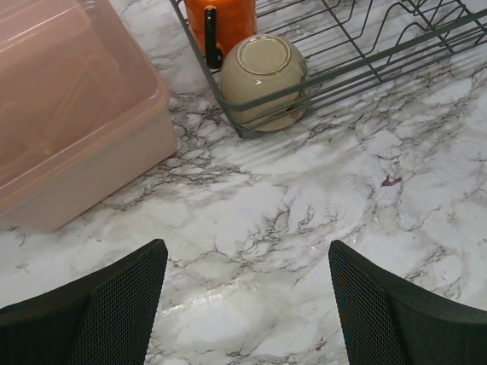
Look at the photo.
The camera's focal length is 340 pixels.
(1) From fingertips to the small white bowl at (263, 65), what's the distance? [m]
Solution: approx. 0.262 meters
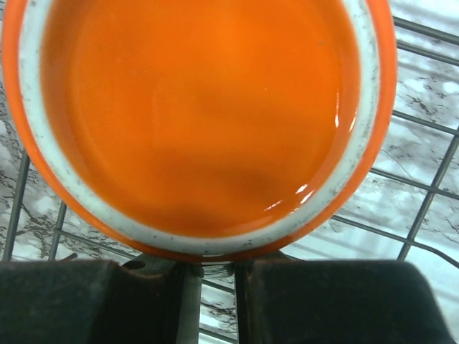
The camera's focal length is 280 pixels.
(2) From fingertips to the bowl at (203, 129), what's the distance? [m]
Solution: approx. 0.069 meters
